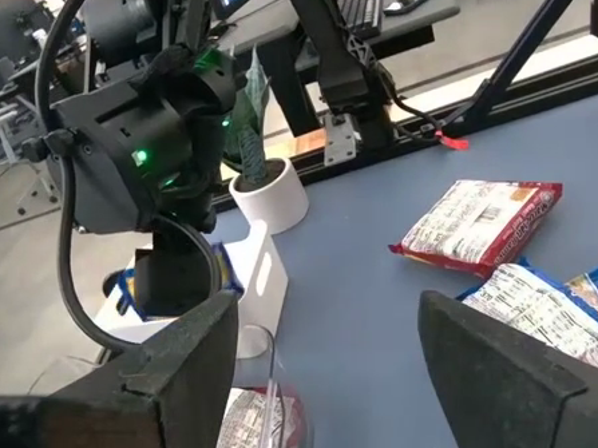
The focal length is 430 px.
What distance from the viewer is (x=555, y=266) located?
0.398m

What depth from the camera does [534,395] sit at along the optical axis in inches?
2.52

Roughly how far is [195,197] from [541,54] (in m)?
0.652

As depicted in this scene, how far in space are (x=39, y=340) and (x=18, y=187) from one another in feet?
9.978

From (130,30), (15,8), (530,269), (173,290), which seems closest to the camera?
(130,30)

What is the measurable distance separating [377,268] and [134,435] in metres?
0.449

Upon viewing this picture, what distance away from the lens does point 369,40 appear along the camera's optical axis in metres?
0.919

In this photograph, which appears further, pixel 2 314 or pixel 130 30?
pixel 2 314

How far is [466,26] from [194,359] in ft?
12.172

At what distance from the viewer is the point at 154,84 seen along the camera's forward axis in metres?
0.254

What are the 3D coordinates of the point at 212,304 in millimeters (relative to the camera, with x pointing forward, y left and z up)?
(97, 20, -18)

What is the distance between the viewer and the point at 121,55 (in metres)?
0.277

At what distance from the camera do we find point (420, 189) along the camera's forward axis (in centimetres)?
56.6

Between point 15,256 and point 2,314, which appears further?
point 15,256

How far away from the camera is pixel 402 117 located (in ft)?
2.241

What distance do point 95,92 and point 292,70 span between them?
79.4 cm

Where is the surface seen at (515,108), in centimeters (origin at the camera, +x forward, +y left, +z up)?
(59.6, -29.5, 15.7)

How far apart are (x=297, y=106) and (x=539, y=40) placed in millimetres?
569

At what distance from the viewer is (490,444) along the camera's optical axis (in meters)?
0.076

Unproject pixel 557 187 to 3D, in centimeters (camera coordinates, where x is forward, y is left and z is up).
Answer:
(43.4, -25.7, 3.6)

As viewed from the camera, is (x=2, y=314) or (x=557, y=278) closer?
(x=557, y=278)

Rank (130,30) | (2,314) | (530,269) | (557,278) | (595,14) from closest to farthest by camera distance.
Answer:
(130,30)
(530,269)
(557,278)
(595,14)
(2,314)

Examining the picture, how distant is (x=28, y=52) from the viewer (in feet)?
12.692
